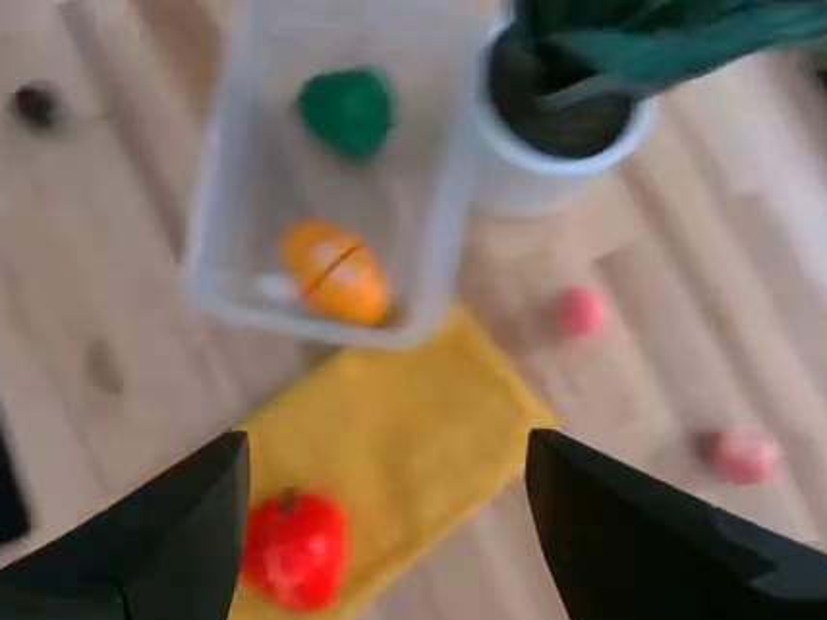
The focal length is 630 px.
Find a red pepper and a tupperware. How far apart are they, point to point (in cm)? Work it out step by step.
Red pepper: pixel (294, 547), depth: about 30.7 cm
Tupperware: pixel (325, 174), depth: about 37.7 cm
Offset across the image: about 20.3 cm
Depth offset = 37.7 - 30.7 = 7.0 cm
Distance = sqrt(offset across the image^2 + depth offset^2) = sqrt(20.3^2 + 7.0^2) = 21.5 cm
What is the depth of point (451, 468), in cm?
35.5
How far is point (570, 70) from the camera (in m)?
0.256
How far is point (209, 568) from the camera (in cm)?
8.2
